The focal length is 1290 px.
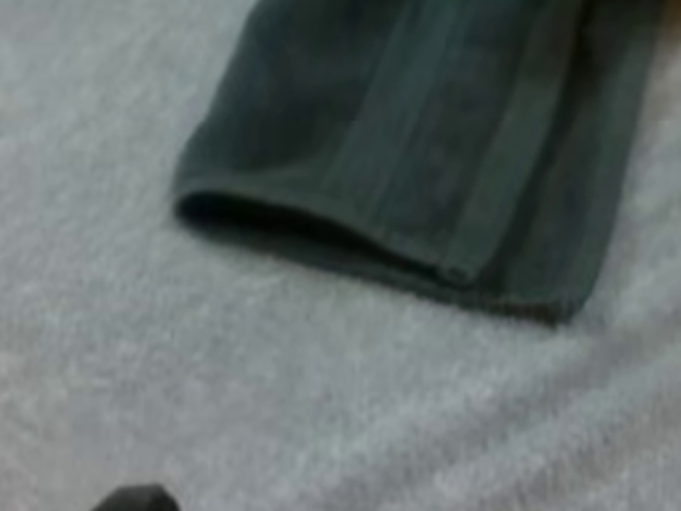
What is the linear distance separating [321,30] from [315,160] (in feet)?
0.205

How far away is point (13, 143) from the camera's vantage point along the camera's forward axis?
1.557 feet

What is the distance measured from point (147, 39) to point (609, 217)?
19.0cm

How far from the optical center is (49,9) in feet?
1.687

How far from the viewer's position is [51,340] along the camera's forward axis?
42.7cm

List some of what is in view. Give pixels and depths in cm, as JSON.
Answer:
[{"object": "towel strip", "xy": [425, 94], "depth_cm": 49.1}]

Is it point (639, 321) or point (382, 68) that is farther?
point (382, 68)

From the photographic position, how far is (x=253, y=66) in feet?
1.616

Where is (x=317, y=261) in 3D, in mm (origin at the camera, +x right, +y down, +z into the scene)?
(-8, 2, 448)

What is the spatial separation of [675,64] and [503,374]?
16.6 cm

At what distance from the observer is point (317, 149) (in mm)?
473

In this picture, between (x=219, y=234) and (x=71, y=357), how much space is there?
6.6 cm

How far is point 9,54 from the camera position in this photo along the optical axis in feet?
1.639

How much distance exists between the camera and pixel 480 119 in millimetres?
478

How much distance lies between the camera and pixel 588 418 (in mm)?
414

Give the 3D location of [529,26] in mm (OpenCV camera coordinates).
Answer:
(74, -91, 506)

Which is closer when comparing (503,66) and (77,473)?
(77,473)

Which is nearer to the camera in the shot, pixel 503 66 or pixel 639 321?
pixel 639 321
